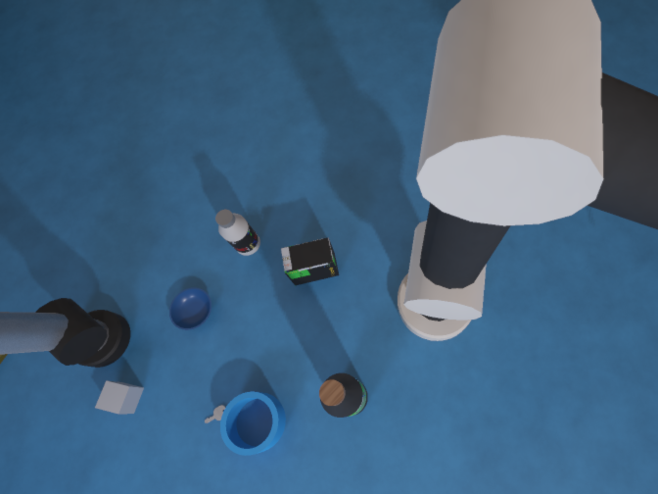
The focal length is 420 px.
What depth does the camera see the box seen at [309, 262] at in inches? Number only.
29.2
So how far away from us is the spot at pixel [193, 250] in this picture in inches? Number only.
34.5
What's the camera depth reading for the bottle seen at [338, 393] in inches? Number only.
20.2
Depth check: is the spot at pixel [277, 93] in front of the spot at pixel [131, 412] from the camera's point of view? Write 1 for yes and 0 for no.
0
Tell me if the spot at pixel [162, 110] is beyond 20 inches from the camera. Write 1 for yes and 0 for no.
1
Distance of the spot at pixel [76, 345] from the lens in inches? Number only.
28.3
